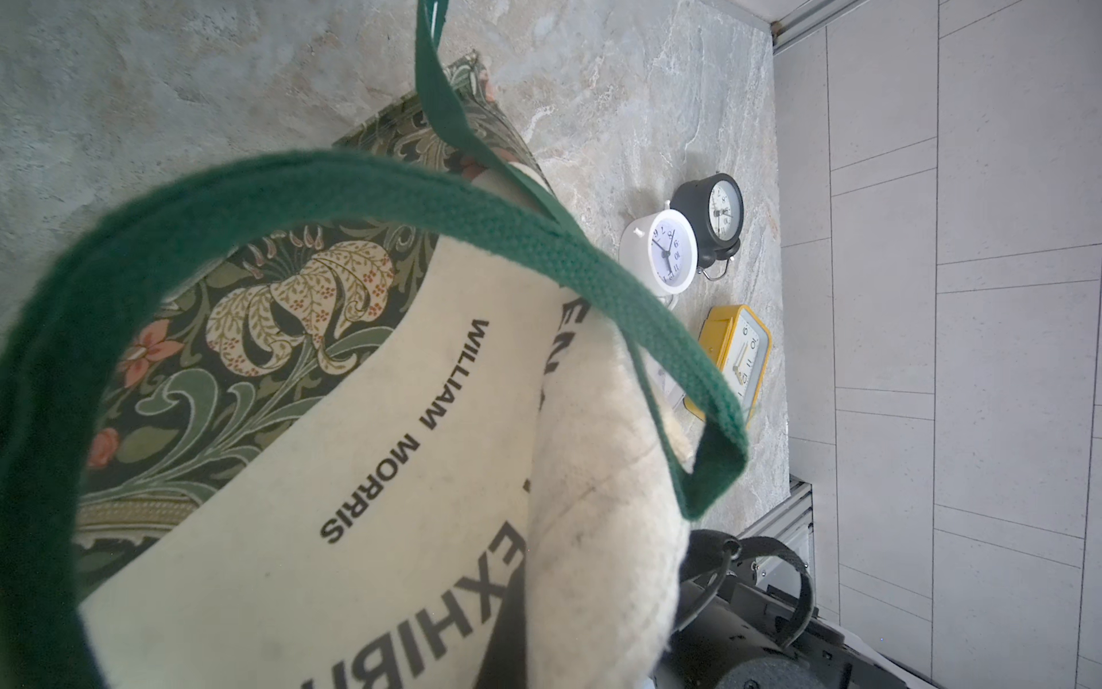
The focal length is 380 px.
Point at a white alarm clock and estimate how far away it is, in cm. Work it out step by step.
Position in the image: (656, 240)
Endpoints: (632, 222), (693, 276)
Size in the image = sqrt((693 - 632)^2 + (276 - 222)^2) = 81 px
True size ≈ 9.6 cm
Distance from the camera = focal length * true size / size in the image = 380 * 9.6 / 81 = 45.0 cm
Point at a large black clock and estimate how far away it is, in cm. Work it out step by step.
Position in the image: (706, 199)
Endpoints: (697, 180), (732, 255)
Size in the image = sqrt((732 - 697)^2 + (255 - 180)^2) = 83 px
True size ≈ 10.0 cm
Distance from the camera = focal length * true size / size in the image = 380 * 10.0 / 83 = 45.8 cm
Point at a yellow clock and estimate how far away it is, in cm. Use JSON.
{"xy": [736, 340], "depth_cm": 52.8}
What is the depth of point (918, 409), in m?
0.557
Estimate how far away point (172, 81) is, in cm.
23.0
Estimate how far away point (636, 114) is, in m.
0.440
